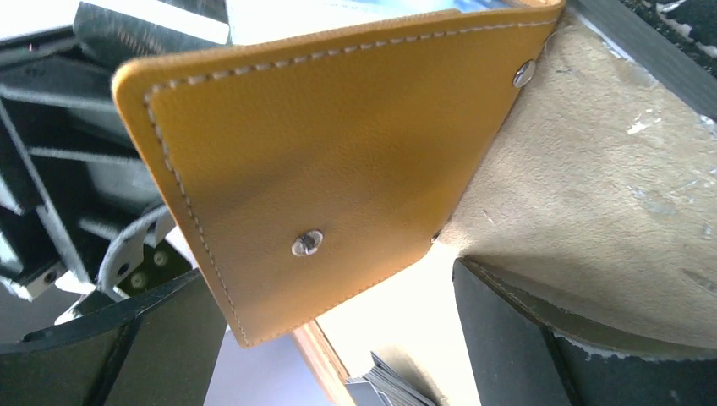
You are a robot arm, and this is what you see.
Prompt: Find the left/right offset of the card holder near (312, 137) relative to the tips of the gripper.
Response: left: 0.2 cm

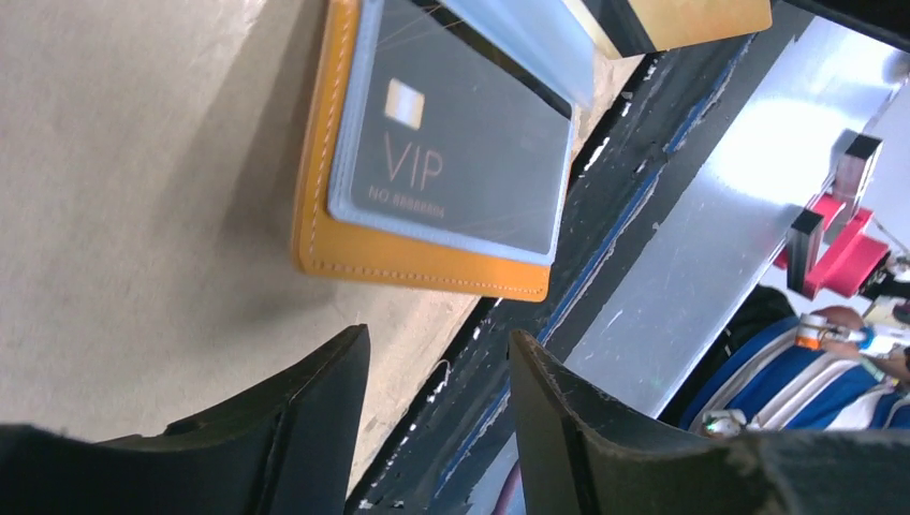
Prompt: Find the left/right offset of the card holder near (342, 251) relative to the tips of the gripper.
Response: left: 1.9 cm

